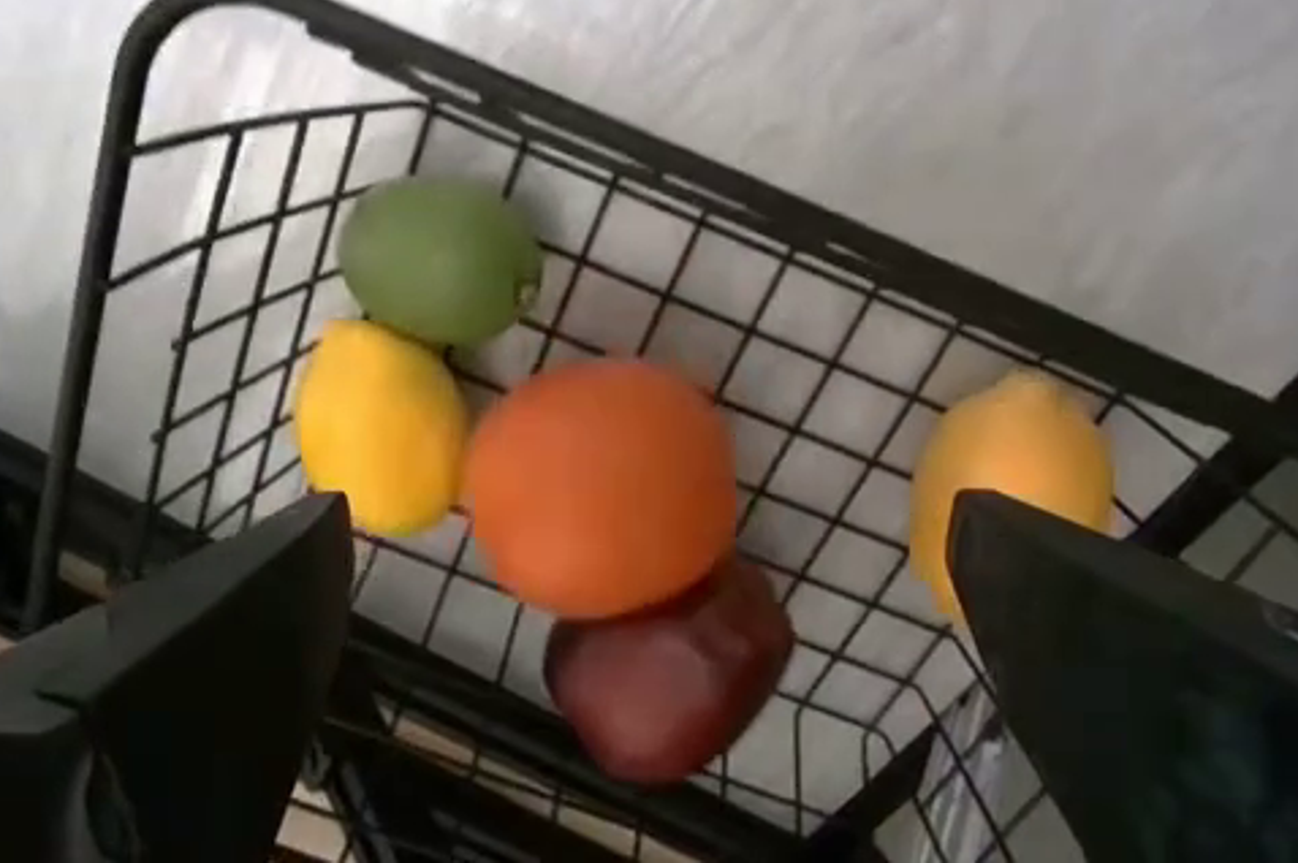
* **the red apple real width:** 75 millimeters.
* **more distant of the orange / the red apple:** The red apple.
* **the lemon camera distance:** 233 millimeters.
